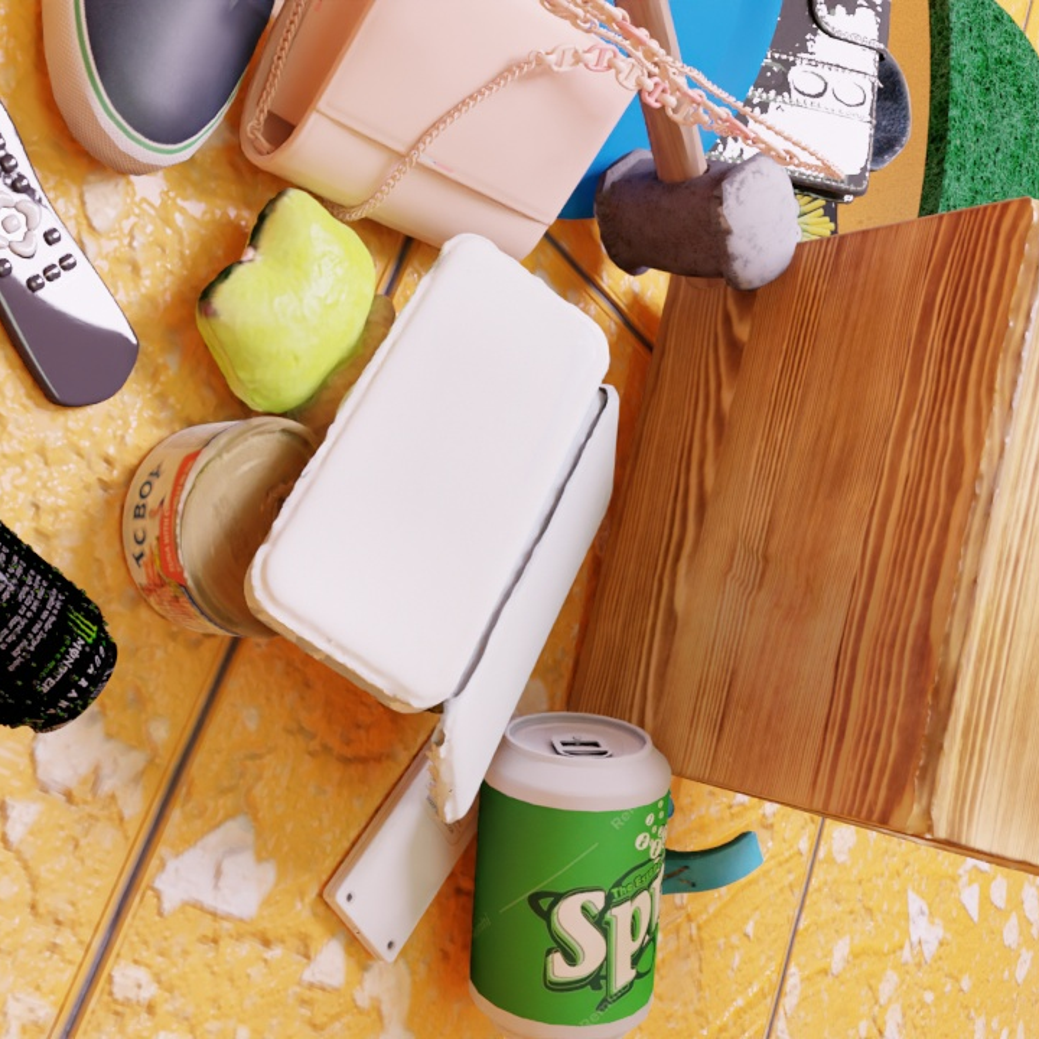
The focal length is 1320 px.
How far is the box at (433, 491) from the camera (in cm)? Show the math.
Opposite edges: (481, 237), (444, 819)
True size parallel to the image plane ≈ 24.6 cm
Apparent size = √((481 - 444)² + (819 - 237)²) = 583 px
Depth = focal length × true size / apparent size = 1320 × 24.6 / 583 = 55.7 cm
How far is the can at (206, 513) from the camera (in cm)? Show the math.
Opposite edges: (217, 422), (217, 634)
True size parallel to the image plane ≈ 8.4 cm
Apparent size = 634 - 422 = 212 px
Depth = focal length × true size / apparent size = 1320 × 8.4 / 212 = 52.3 cm
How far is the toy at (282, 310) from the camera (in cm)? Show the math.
Opposite edges: (356, 233), (236, 398)
True size parallel to the image plane ≈ 8.5 cm
Apparent size = √((356 - 236)² + (398 - 233)²) = 204 px
Depth = focal length × true size / apparent size = 1320 × 8.5 / 204 = 55.0 cm
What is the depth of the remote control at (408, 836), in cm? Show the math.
Opposite edges: (431, 742), (324, 901)
True size parallel to the image plane ≈ 9.0 cm
Apparent size = √((431 - 324)² + (901 - 742)²) = 192 px
Depth = focal length × true size / apparent size = 1320 × 9.0 / 192 = 61.9 cm
